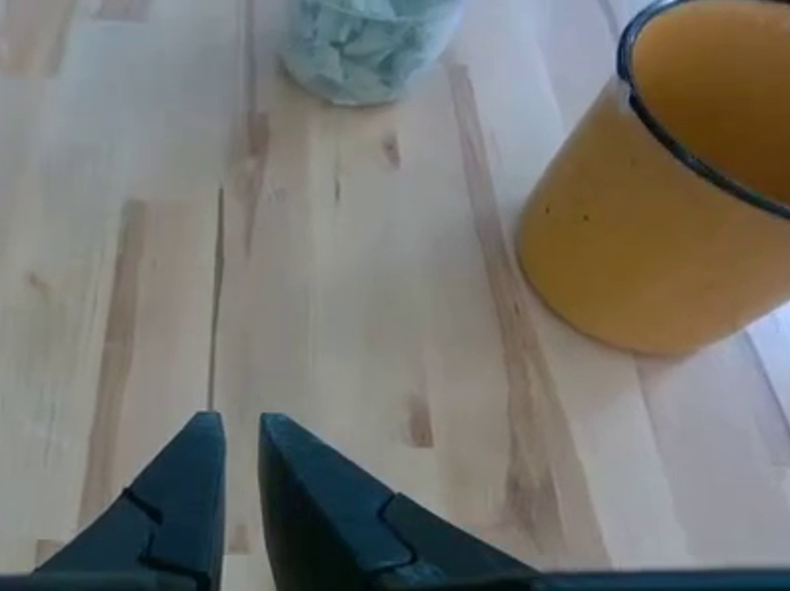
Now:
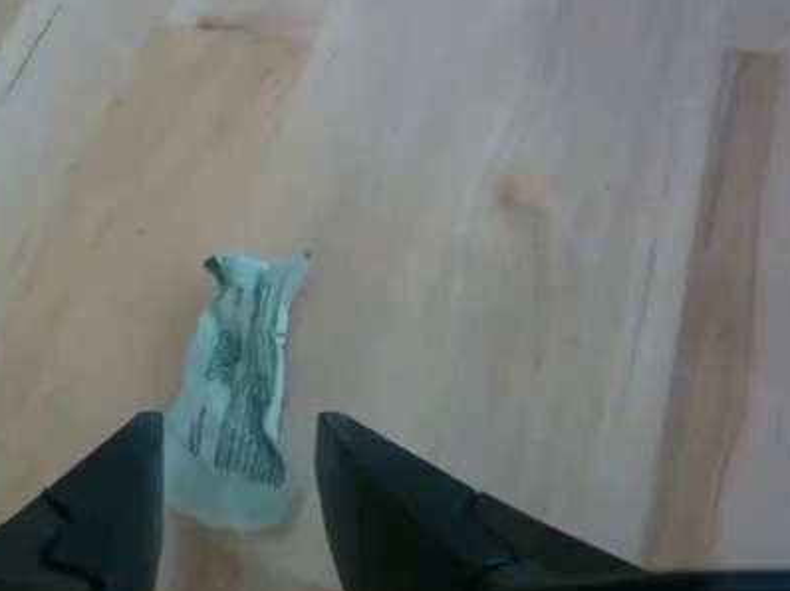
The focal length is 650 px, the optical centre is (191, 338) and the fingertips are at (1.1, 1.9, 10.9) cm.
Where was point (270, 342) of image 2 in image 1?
out of view
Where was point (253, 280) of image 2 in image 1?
out of view
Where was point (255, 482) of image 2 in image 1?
out of view
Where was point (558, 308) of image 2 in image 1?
[56, 328]
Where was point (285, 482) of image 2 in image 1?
out of view
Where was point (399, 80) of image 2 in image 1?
out of view
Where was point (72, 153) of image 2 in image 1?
out of view
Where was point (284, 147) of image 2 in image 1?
out of view
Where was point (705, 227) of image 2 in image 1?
[117, 282]
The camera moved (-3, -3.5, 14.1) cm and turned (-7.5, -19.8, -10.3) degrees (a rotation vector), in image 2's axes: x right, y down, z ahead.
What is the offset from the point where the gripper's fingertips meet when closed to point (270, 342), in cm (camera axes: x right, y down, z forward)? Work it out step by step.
Match in image 1: out of view, so can't triangulate
Depth ≈ 12.8 cm
Right of the camera = (x − centre x) × depth ÷ focal length = (270 − 191) × 12.8 ÷ 650 = 1.6 cm
Down from the camera = (y − centre y) × depth ÷ focal length = (342 − 338) × 12.8 ÷ 650 = 0.1 cm
Offset = (right, down, depth) − fingertips = (1.6, 0.1, 12.8) − (1.1, 1.9, 10.9) = (0.5, -1.8, 1.9) cm
Between the fingers? no
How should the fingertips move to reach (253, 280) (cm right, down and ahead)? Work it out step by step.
Match in image 1: out of view, so can't triangulate
Depth ≈ 13.3 cm
Right of the camera = (x − centre x) × depth ÷ focal length = (253 − 191) × 13.3 ÷ 650 = 1.3 cm
Down from the camera = (y − centre y) × depth ÷ focal length = (280 − 338) × 13.3 ÷ 650 = -1.2 cm
Offset = (right, down, depth) − fingertips = (1.3, -1.2, 13.3) − (1.1, 1.9, 10.9) = (0.2, -3.1, 2.4) cm
Between the fingers? no
